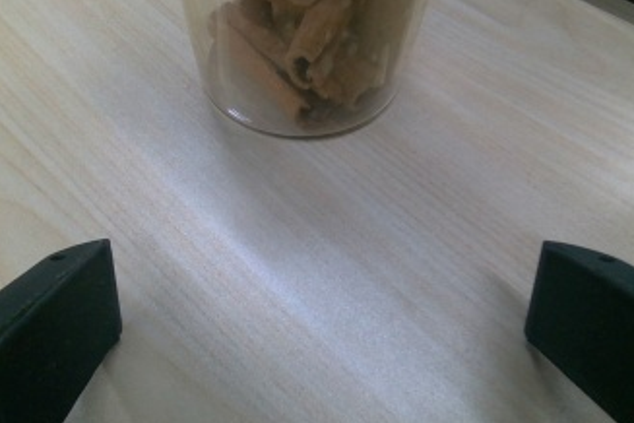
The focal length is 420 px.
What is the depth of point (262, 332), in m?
0.096
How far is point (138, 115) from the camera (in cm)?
12.5
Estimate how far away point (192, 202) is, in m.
0.111
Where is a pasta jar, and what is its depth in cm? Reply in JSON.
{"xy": [301, 55], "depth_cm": 9.9}
